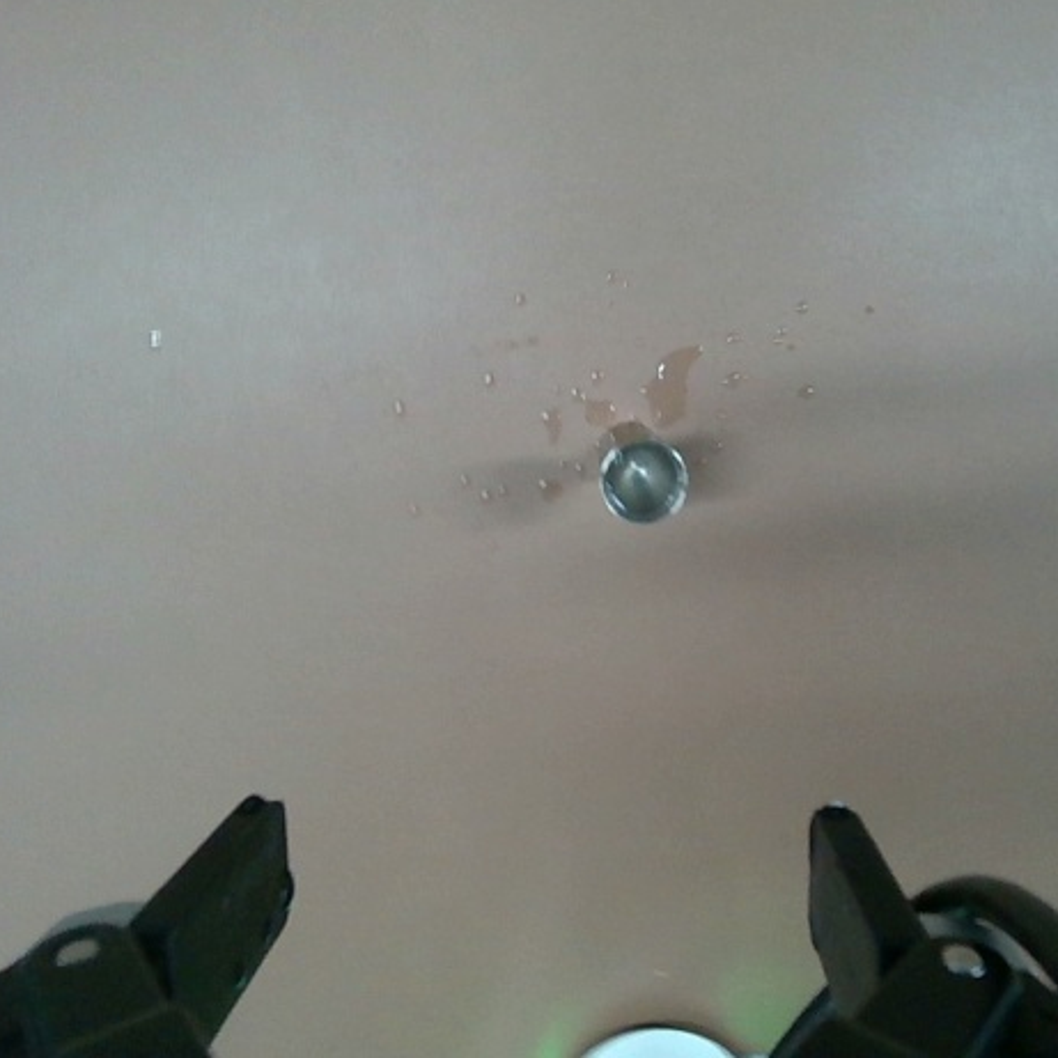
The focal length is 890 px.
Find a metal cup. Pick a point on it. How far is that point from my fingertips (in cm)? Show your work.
Where the fingertips would meet: at (550, 852), depth ~ 16.4 cm
Metal cup: at (646, 483), depth ~ 49.6 cm
Forward = object depth - fingertip depth = 49.6 - 16.4 = 33.2 cm
Right of the fingertips ~ 3.3 cm
Down from the fingertips ~ -8.1 cm
Total distance = sqrt(forward**2 + right**2 + down**2) = sqrt(33.2**2 + 3.3**2 + (-8.1)**2) = 34.3 cm
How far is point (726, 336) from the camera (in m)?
0.594
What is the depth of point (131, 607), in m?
0.611
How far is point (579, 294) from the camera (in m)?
0.583
